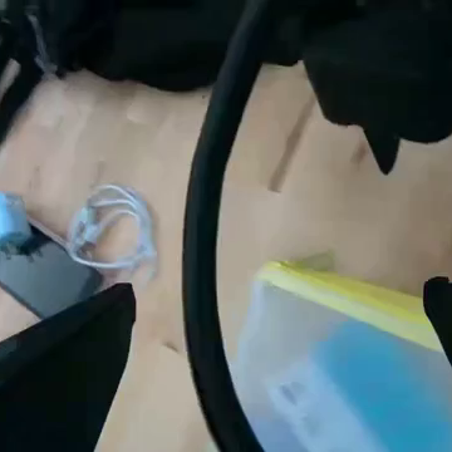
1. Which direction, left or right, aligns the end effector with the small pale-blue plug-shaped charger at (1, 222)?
left
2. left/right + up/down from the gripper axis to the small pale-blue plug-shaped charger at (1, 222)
24.8 centimeters left, 6.9 centimeters down
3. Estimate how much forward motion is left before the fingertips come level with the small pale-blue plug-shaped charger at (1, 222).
26.5 centimeters
